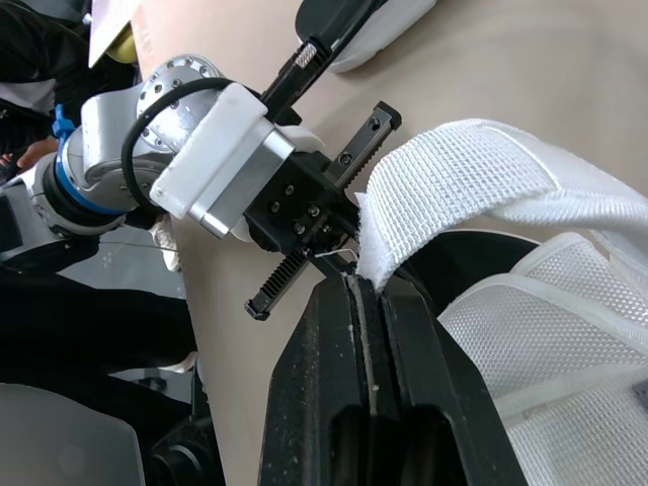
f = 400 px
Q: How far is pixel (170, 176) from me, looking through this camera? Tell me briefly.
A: Maybe 12.6 cm.
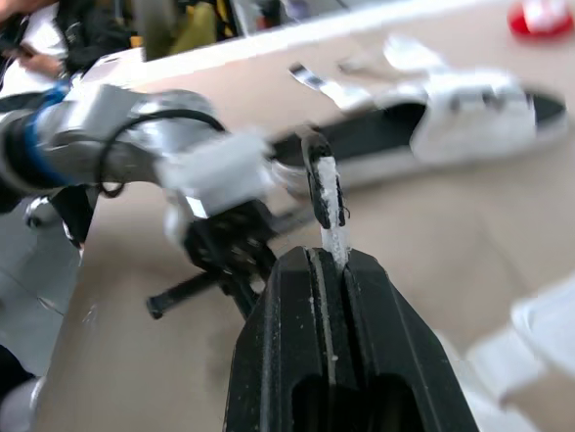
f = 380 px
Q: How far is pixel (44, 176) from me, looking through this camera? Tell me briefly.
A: Maybe 29.5 cm.
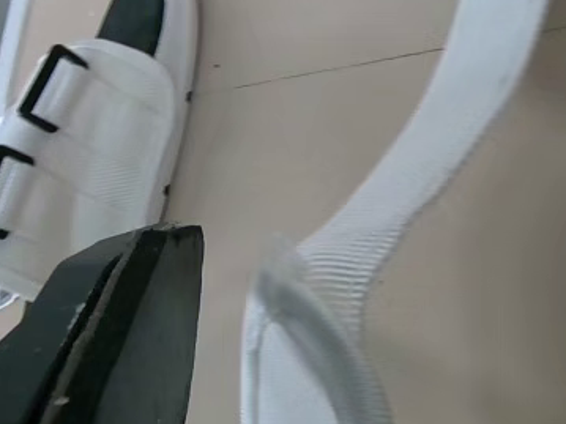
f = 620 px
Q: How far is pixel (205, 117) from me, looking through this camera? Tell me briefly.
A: Maybe 26.6 cm.
